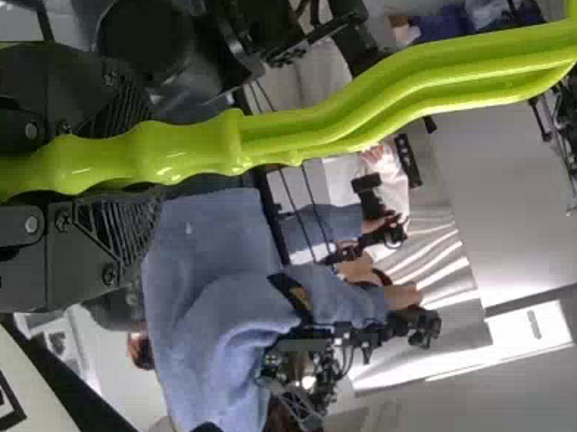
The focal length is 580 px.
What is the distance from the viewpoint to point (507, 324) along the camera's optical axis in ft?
12.084

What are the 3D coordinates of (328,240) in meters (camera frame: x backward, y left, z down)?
(-1.299, -0.093, 0.053)

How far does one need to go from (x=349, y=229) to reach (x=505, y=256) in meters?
3.732

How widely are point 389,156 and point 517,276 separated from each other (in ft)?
10.238

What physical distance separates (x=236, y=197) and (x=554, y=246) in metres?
4.105

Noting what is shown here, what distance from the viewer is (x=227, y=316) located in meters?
0.989

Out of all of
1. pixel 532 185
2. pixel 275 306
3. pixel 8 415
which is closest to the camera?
pixel 8 415

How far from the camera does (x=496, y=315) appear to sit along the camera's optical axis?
3.711 meters

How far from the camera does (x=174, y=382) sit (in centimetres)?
104.0

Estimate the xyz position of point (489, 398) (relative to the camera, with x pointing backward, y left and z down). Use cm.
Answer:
(-386.1, -136.1, 124.2)

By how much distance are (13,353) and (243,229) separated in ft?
2.520

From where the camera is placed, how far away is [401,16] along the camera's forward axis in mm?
3825

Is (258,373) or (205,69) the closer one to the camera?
(205,69)

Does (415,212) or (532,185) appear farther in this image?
(532,185)

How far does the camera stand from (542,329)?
11.833ft

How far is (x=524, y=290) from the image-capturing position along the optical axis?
4610mm

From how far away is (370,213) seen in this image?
1349 millimetres

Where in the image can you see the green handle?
(384,100)
